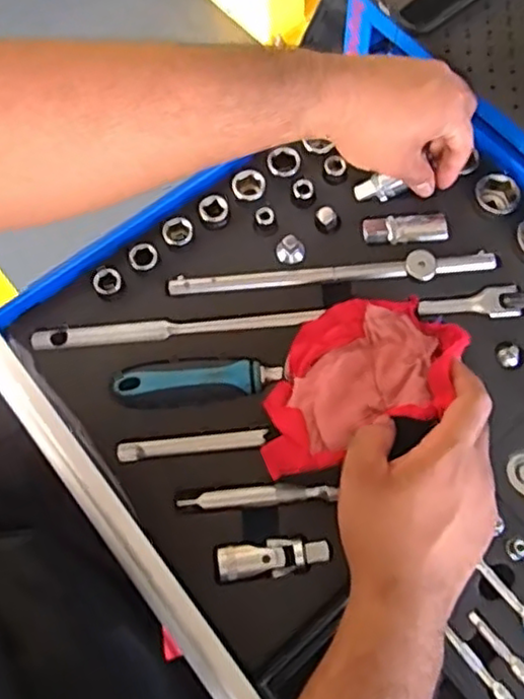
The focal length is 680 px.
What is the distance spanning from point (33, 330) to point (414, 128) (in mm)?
303

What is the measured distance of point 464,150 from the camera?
1.548ft

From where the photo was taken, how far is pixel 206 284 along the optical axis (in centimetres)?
51.1

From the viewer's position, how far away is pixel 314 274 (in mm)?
509

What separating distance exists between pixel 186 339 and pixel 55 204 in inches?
6.94

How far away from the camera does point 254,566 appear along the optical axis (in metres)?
0.445

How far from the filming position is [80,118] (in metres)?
0.320

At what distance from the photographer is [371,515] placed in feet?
1.252

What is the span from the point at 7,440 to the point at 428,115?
383 mm

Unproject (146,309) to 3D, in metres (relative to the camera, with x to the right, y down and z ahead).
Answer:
(-0.084, -0.032, 0.508)

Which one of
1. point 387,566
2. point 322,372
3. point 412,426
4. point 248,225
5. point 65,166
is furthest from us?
point 248,225

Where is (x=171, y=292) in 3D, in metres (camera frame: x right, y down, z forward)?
(-0.066, -0.045, 0.510)

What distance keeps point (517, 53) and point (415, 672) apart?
418 millimetres

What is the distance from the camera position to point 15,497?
0.521m

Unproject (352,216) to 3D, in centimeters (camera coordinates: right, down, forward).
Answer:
(7.2, -10.7, 52.7)

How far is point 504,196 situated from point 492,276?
77 millimetres

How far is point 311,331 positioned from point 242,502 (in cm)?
12.5

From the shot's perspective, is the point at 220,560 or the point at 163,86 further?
the point at 220,560

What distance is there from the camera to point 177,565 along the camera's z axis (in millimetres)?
447

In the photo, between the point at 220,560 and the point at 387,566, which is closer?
the point at 387,566

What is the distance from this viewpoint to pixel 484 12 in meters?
0.494

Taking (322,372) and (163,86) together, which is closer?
(163,86)

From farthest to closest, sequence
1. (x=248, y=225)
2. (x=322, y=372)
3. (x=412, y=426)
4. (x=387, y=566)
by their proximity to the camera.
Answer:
(x=248, y=225) > (x=322, y=372) > (x=412, y=426) > (x=387, y=566)
